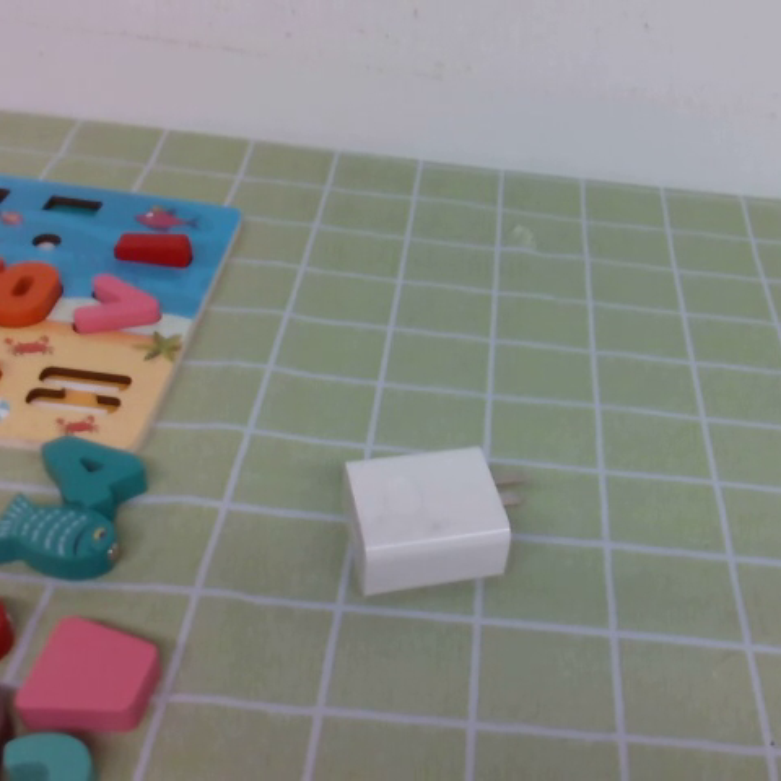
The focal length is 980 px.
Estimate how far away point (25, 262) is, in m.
0.437
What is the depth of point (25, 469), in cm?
36.4
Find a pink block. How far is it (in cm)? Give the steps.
Position in the image: (93, 676)
Endpoints: (35, 664), (145, 708)
Span in the image = √((145 − 35)² + (708 − 664)²) = 118 px
Real span ≈ 3.5 cm
Depth = focal length × real span ÷ span in the image = 980 × 3.5 ÷ 118 = 29.1 cm
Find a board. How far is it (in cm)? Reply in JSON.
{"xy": [78, 381], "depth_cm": 39.8}
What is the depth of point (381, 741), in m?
0.306
